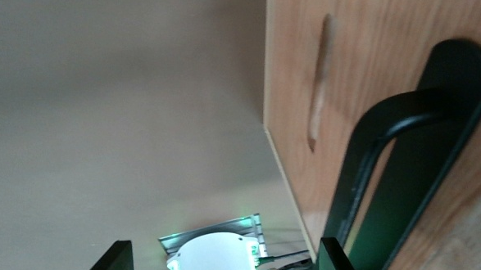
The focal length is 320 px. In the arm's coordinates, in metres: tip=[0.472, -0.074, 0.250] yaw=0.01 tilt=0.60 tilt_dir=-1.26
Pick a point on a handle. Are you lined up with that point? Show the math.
Handle: at (393, 164)
Going straight down, the gripper lands at: (187, 24)
Gap right in the image ≈ 0.085 m
Gap up in the image ≈ 0.031 m, after correcting for the viewing angle (in raw pixels, the point is below the landing spot)
Image right, in the arm's axes = (cos(yaw), sin(yaw)) = (cos(0.01), sin(0.01)) = (1.000, 0.010)
Image up, in the arm's axes = (-sin(yaw), cos(yaw)) = (-0.010, 1.000)
Move = gap right × image right + gap up × image up = 0.085 × (1.000, 0.010) + 0.031 × (-0.010, 1.000) = (0.085, 0.032) m
Goal = tip + move = (0.472, -0.074) + (0.085, 0.032) = (0.557, -0.042) m
Distance to move = √(0.085² + 0.032²) = 0.091 m
Lined up (within 0.02 m)? 0.091 ≥ 0.02, so no
